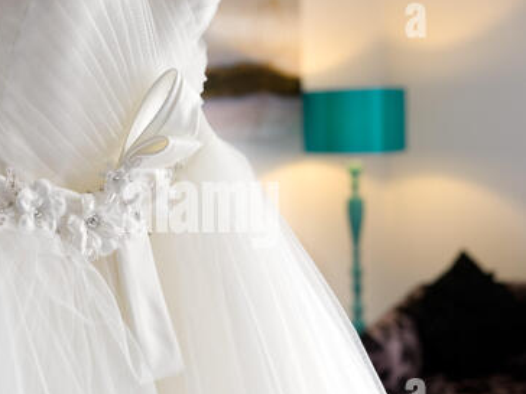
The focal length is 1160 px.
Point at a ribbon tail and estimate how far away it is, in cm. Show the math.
Location: (148, 306)
Edge pixels: (129, 238), (166, 375)
Size in pixels = √((166 − 129)² + (375 − 238)²) = 142 px
True size ≈ 14.1 cm
Depth = focal length × true size / size in pixels = 1160 × 14.1 / 142 = 115.2 cm
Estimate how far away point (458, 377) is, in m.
2.673
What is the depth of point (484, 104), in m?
3.168
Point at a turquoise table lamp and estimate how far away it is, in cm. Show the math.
Location: (354, 137)
Edge pixels: (354, 91), (357, 331)
Size in pixels = √((357 − 354)² + (331 − 91)²) = 240 px
True size ≈ 62.2 cm
Depth = focal length × true size / size in pixels = 1160 × 62.2 / 240 = 300.6 cm
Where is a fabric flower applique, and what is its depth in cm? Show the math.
Location: (39, 207)
Edge pixels: (39, 179), (42, 228)
Size in pixels = √((42 − 39)² + (228 − 179)²) = 49 px
True size ≈ 4.8 cm
Depth = focal length × true size / size in pixels = 1160 × 4.8 / 49 = 113.6 cm
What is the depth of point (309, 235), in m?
3.214
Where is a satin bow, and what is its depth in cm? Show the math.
Location: (135, 257)
Edge pixels: (152, 373), (169, 69)
Size in pixels = √((169 − 152)² + (373 − 69)²) = 304 px
True size ≈ 30.3 cm
Depth = focal length × true size / size in pixels = 1160 × 30.3 / 304 = 115.6 cm
